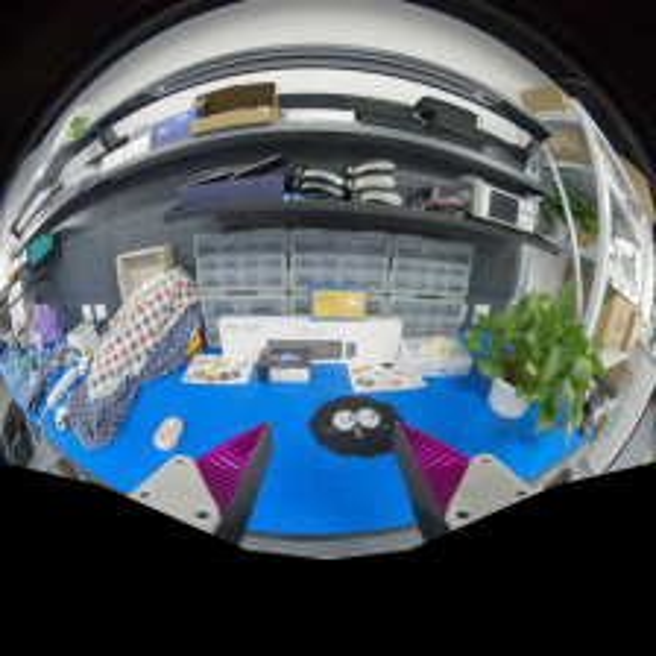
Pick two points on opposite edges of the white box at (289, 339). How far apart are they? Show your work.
Physical span ≈ 53.2 cm
Endpoints: (224, 339), (399, 339)
Span in the image = 399 − 224 = 175 px
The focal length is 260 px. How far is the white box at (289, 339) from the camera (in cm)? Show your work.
Depth = focal length × physical span / span in the image = 260 × 53.2 / 175 = 79.0 cm
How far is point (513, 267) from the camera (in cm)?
89.2
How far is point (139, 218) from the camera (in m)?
0.746
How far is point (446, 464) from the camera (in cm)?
9.6
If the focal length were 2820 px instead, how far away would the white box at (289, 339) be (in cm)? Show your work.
Depth = focal length × physical span / span in the image = 2820 × 53.2 / 175 = 857.3 cm
